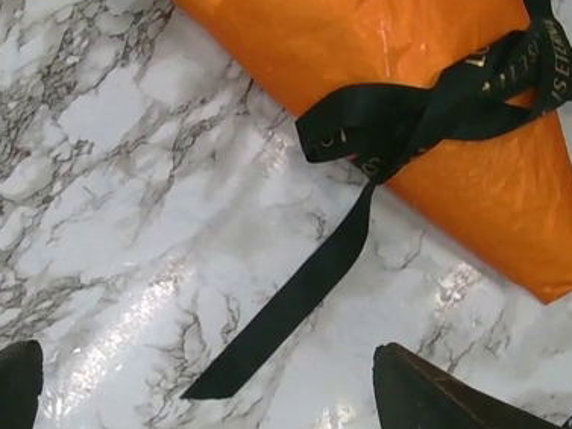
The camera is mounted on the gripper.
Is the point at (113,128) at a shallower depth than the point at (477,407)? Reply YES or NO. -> NO
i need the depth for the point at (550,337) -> roughly 0.40 meters
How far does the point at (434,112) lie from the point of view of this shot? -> roughly 0.33 meters
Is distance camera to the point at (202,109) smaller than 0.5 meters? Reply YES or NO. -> YES
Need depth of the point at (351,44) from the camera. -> roughly 0.34 meters
